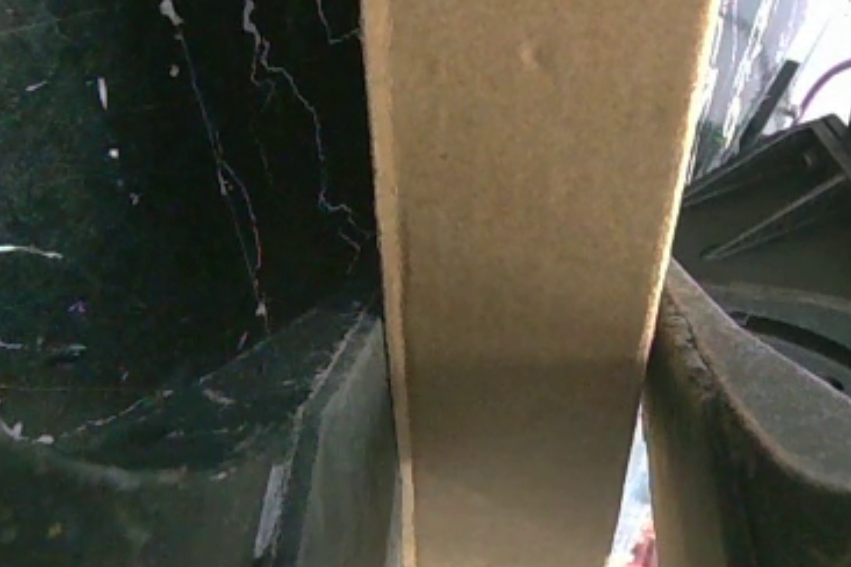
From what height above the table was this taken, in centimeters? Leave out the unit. 8.1
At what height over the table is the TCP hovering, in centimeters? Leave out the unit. 3.5
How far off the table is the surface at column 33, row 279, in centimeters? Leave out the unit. 0.0
